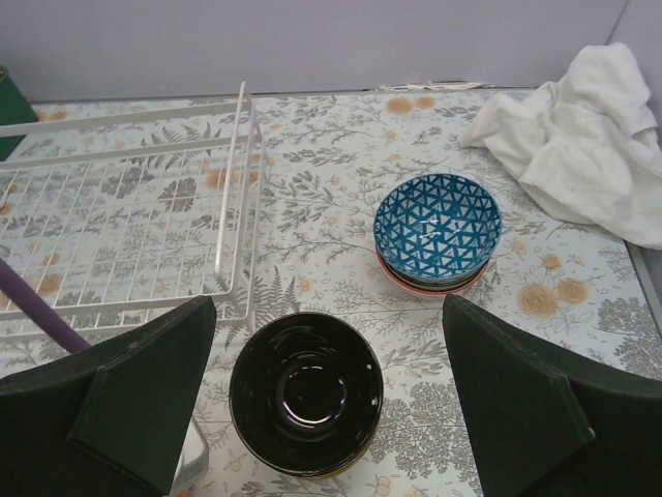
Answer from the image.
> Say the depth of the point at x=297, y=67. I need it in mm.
654 mm
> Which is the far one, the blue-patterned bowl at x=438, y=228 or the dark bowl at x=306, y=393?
the blue-patterned bowl
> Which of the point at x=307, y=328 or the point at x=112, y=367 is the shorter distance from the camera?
the point at x=112, y=367
